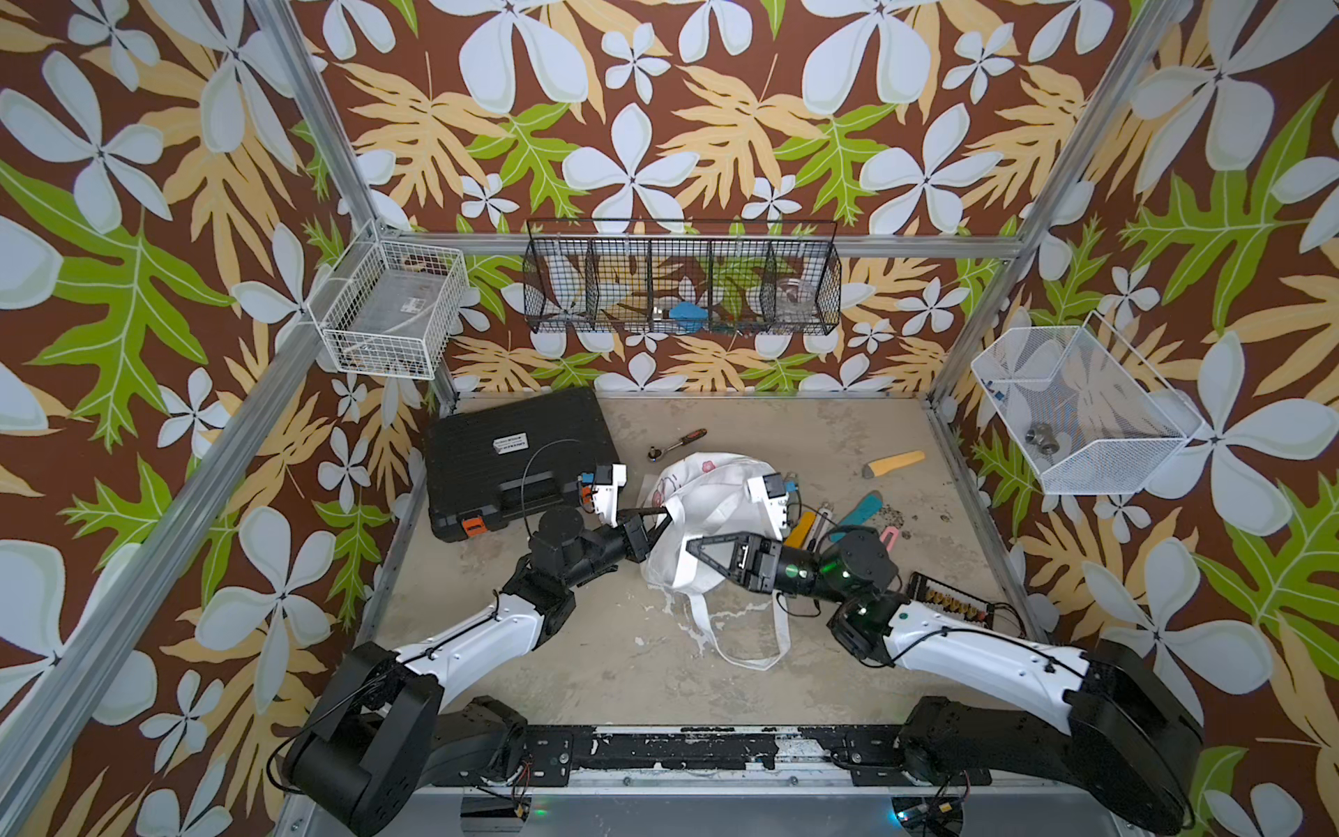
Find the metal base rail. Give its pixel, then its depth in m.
(595, 757), 0.768 m
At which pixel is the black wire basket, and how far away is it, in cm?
(595, 288), 100.5 cm
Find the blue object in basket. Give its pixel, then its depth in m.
(686, 314), 0.946 m
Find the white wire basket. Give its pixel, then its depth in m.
(389, 305), 0.862 m
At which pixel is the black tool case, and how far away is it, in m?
(508, 461), 1.027 m
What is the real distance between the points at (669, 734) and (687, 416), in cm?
66.5
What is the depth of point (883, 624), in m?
0.585
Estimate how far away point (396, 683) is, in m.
0.464
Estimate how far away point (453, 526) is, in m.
0.937
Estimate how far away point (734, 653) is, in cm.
85.9
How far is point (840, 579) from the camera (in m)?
0.577
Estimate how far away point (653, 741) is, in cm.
77.7
